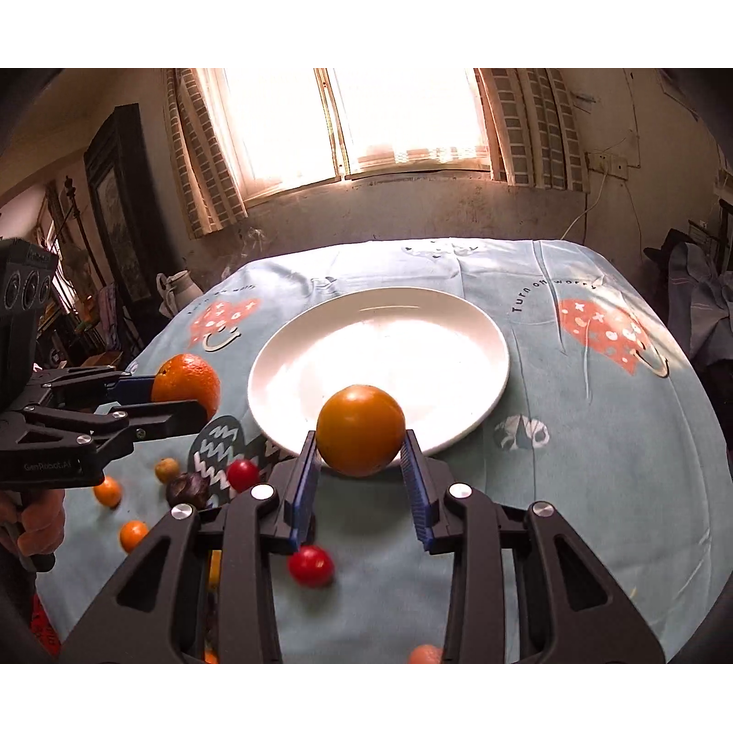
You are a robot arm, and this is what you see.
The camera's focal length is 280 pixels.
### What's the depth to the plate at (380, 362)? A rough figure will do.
30cm.

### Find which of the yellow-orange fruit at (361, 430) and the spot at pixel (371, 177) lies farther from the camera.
Farther: the spot at pixel (371, 177)

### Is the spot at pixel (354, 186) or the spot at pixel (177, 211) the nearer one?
Looks like the spot at pixel (354, 186).

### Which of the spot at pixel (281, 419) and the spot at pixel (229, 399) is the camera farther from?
Farther: the spot at pixel (229, 399)

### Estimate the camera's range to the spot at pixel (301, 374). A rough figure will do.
About 30cm from the camera.

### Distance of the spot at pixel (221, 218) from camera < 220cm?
Yes.

